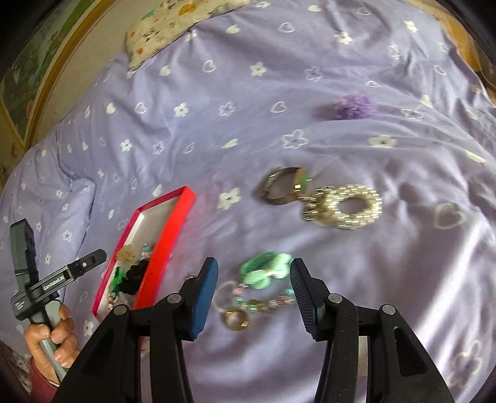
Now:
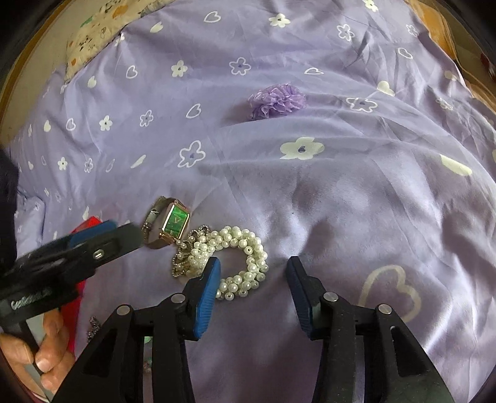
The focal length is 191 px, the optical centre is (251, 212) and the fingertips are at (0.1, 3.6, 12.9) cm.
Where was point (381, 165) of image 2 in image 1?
[434, 153]
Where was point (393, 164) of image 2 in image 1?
[440, 154]
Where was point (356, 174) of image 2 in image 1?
[421, 158]
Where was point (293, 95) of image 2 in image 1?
[369, 104]
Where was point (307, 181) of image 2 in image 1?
[395, 159]
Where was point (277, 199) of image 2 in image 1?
[377, 170]
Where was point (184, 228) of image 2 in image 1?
[307, 188]
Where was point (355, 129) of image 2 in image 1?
[413, 132]
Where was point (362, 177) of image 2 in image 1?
[424, 159]
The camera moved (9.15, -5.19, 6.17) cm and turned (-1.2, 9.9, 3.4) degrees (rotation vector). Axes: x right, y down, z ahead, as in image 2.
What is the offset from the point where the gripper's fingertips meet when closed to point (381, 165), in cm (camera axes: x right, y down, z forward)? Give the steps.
In image 1: (434, 153)
Lens distortion: too large to triangulate
Depth by eye ≈ 11.5 cm
Right of the camera ≈ 9.7 cm
Down from the camera ≈ -3.6 cm
Offset = (right, down, depth) - fingertips = (9.7, -3.6, 11.5) - (0.1, 3.6, 12.9) = (9.6, -7.2, -1.4) cm
Would closing now pinch that exact spot? no
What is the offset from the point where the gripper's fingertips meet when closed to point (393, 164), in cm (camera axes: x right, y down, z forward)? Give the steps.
In image 1: (440, 154)
Lens distortion: too large to triangulate
Depth by eye ≈ 11.1 cm
Right of the camera ≈ 10.6 cm
Down from the camera ≈ -3.6 cm
Offset = (right, down, depth) - fingertips = (10.6, -3.6, 11.1) - (0.1, 3.6, 12.9) = (10.5, -7.2, -1.8) cm
Would closing now pinch that exact spot? no
